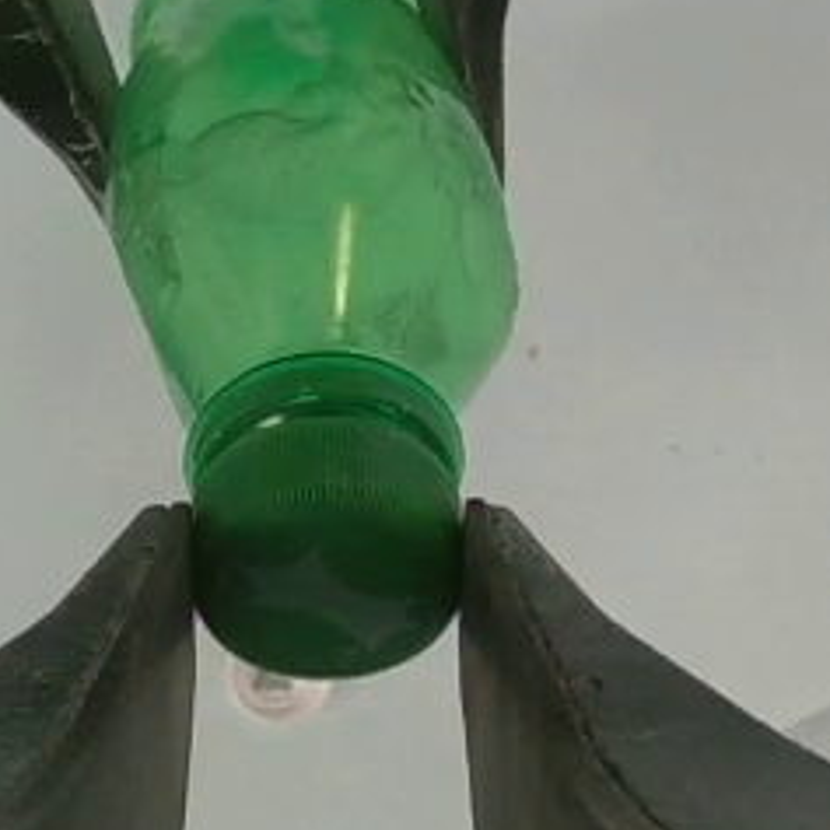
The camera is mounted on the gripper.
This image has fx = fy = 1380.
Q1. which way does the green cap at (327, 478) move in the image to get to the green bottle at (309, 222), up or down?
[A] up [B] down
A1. A

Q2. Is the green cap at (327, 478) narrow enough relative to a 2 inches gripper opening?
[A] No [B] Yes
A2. B

